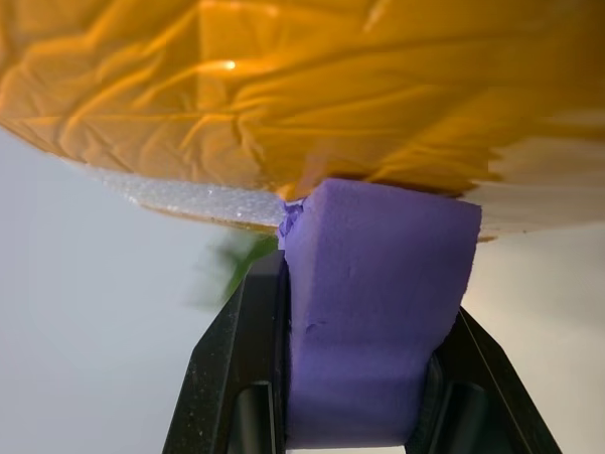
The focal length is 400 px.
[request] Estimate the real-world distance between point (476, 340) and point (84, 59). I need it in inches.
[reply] They're about 3.0 inches apart.
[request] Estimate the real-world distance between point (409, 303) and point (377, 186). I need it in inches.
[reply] They're about 0.8 inches apart.
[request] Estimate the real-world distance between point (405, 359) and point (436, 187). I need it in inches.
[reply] They're about 1.1 inches apart.
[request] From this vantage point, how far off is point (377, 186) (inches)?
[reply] Looks like 2.4 inches.
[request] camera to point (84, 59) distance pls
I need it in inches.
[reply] It's 2.1 inches away.
